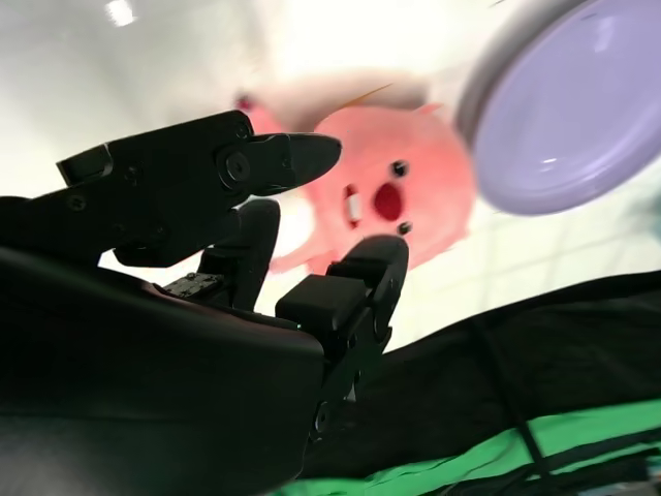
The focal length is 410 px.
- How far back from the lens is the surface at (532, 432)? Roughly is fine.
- 75 centimeters
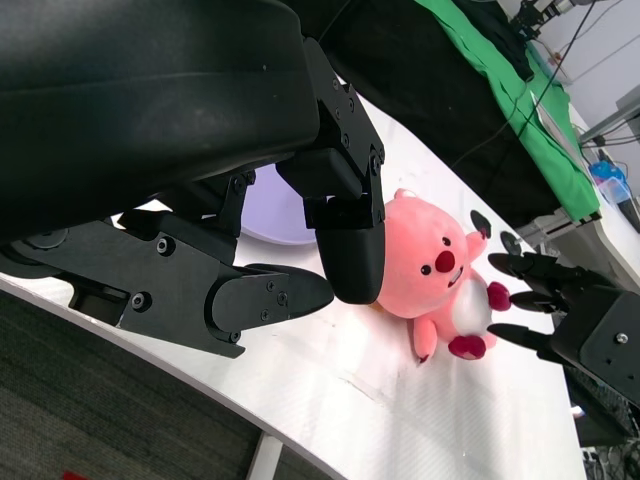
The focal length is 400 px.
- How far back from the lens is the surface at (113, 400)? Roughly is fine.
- 87 centimeters
